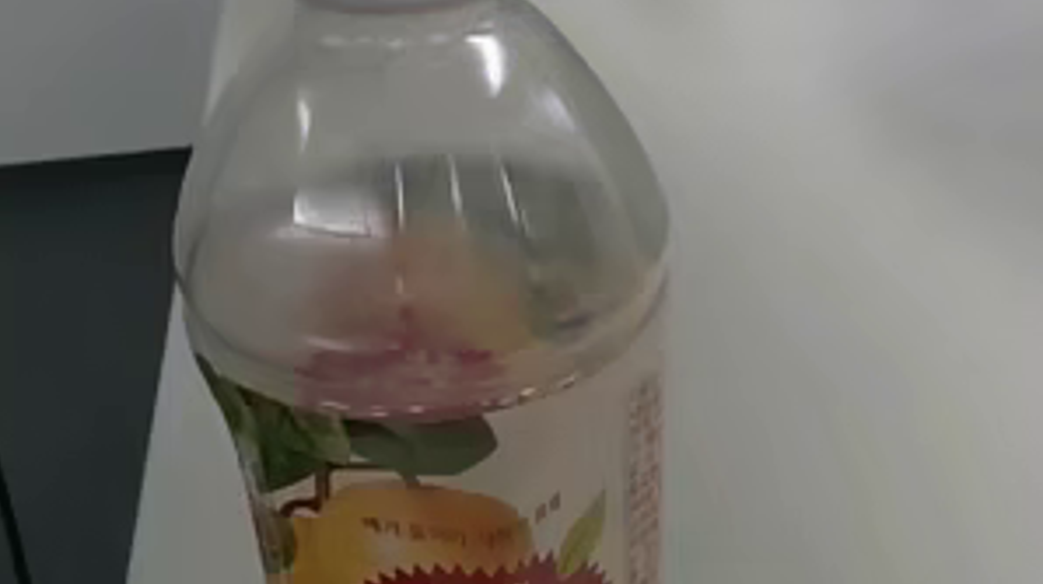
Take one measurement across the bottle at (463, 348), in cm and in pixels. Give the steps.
Physical span ≈ 6.2 cm
Edge pixels: (194, 342), (659, 354)
Span in the image = √((659 - 194)² + (354 - 342)²) = 465 px
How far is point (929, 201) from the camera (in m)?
0.479
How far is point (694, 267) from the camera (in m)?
0.447
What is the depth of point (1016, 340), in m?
0.414
